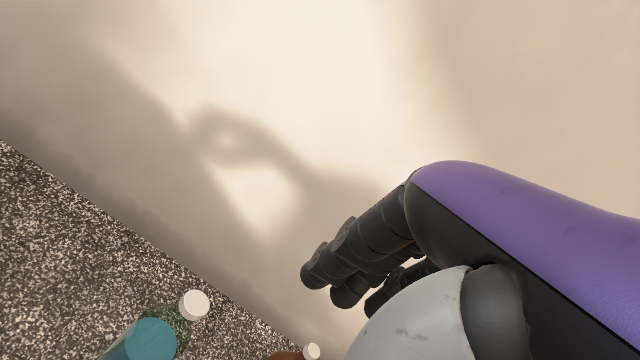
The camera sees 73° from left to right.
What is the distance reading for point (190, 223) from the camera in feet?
3.497

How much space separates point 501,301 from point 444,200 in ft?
0.188

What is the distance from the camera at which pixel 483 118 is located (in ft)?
2.580

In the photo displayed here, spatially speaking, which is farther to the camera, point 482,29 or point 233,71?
point 233,71

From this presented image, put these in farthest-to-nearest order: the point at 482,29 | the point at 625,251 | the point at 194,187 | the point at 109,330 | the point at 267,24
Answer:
the point at 194,187 > the point at 109,330 > the point at 267,24 > the point at 482,29 > the point at 625,251

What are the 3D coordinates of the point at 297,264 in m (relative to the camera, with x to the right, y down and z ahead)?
(-0.055, 0.208, 1.073)

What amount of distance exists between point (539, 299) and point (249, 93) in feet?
2.591

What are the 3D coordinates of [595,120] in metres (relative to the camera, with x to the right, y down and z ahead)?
(0.474, -0.102, 0.751)

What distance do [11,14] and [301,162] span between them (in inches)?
24.98

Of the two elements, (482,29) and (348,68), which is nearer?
(482,29)

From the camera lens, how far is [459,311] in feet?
0.394

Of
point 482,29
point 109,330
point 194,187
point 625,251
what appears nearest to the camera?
point 625,251

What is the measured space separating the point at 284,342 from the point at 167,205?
1.444 ft

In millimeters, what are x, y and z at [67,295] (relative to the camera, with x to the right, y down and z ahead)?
(-471, 215, 814)

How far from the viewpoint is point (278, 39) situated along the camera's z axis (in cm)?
77.9

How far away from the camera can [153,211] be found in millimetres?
1067

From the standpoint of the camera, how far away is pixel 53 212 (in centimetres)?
89.0

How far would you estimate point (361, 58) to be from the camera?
2.523 ft

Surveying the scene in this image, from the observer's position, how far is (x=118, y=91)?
90.0cm

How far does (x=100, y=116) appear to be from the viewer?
943 mm

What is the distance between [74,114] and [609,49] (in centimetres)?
102.9

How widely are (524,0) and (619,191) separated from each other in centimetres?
40.9

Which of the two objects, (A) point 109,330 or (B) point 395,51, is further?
(A) point 109,330
